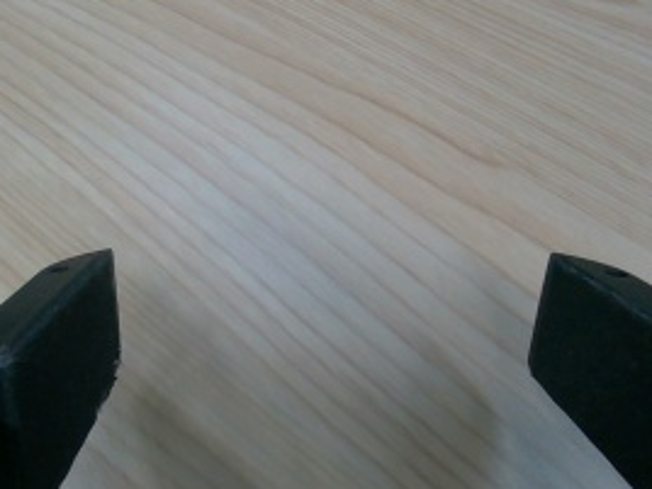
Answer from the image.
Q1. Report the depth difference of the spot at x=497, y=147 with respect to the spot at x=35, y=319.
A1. 85 millimeters

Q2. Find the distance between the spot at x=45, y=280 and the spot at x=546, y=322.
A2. 83 millimeters

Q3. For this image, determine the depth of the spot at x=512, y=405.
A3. 114 millimeters

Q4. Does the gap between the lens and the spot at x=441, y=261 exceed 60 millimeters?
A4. yes

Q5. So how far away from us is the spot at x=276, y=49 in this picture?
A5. 162 millimeters

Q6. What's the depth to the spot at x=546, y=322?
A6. 95 millimeters

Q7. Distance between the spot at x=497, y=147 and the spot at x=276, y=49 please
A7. 71 millimeters

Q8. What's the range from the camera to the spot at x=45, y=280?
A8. 77 millimeters

